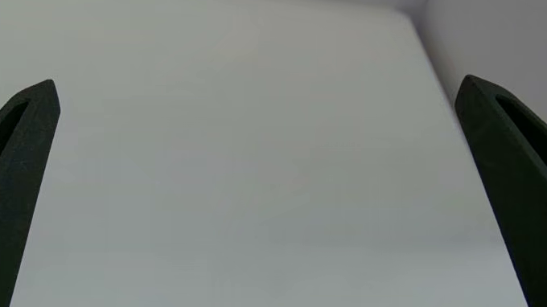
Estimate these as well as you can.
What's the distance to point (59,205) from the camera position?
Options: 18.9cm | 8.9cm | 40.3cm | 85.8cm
40.3cm
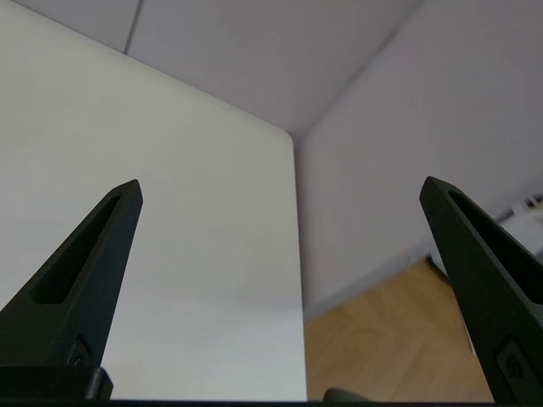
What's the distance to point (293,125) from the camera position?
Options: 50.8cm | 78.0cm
78.0cm
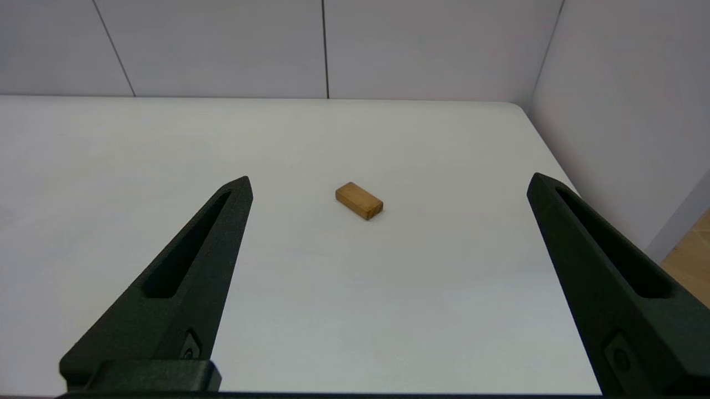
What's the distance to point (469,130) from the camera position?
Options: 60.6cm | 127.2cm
60.6cm
